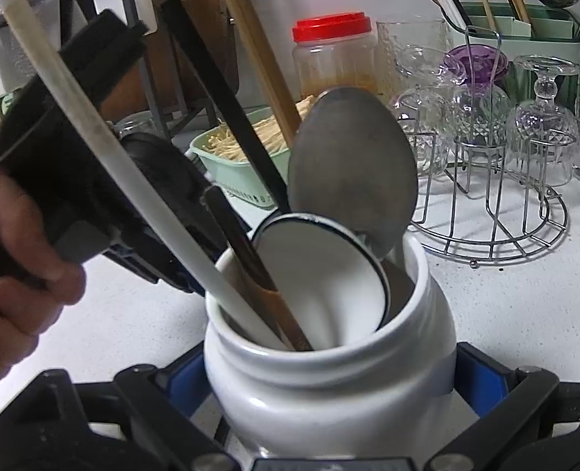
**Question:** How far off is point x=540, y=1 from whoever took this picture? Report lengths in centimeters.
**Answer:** It's 37.7 cm away.

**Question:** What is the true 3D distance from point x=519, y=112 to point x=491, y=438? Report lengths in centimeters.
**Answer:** That's roughly 32.6 cm.

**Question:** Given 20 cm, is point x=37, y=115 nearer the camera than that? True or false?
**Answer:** True

